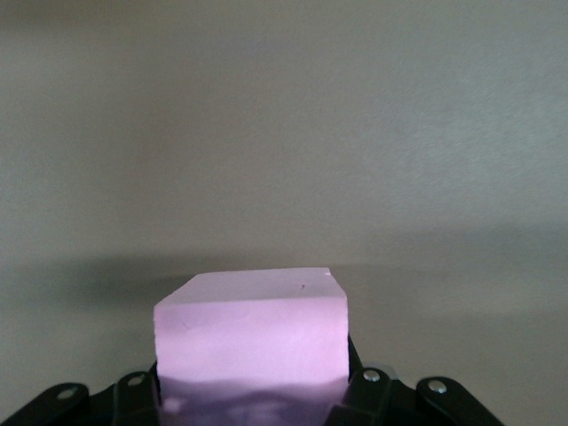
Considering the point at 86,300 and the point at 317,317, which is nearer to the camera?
the point at 317,317

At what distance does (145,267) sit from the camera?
0.216 meters

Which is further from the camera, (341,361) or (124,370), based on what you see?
(124,370)

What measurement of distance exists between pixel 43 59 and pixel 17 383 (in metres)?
0.211

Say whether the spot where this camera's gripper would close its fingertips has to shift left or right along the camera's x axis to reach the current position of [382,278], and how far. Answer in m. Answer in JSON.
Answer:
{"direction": "right", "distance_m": 0.070}

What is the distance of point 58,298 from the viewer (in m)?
0.221

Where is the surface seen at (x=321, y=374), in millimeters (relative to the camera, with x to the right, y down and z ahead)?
(11, 51, 109)

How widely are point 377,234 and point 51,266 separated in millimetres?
209

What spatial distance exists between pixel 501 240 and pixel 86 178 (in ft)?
0.856

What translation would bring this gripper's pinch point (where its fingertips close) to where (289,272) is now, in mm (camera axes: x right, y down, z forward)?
(13, -31, 10)

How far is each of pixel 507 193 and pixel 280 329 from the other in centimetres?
17.4

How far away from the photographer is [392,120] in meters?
0.208

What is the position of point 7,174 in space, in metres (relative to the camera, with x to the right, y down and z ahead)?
(-0.180, -0.026, 0.220)

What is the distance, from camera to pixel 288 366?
108 mm

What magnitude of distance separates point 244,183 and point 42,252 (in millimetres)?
140

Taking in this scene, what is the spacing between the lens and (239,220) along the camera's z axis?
0.696ft

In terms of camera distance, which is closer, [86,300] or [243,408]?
[243,408]

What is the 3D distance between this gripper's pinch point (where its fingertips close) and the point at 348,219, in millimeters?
88

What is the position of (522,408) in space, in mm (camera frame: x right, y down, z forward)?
(144, 118, 207)

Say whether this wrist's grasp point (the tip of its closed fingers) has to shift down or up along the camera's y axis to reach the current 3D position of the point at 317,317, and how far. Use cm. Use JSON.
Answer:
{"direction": "up", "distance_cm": 2.7}

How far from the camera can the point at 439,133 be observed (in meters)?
0.207

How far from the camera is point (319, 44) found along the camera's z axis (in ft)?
0.686

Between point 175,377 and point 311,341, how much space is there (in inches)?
1.75

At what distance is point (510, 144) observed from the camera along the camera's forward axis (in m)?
0.205

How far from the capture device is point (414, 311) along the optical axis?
0.210m
